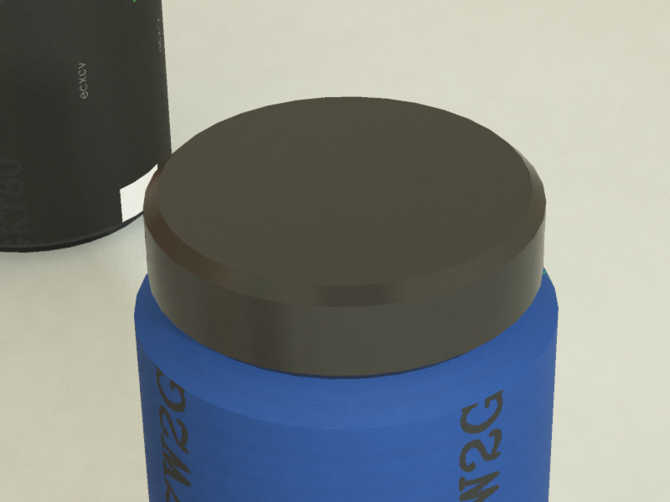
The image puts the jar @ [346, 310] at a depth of 264 mm.
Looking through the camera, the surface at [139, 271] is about 518 mm away.
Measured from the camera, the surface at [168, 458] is 291 mm away.
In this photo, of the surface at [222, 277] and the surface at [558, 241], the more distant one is the surface at [558, 241].
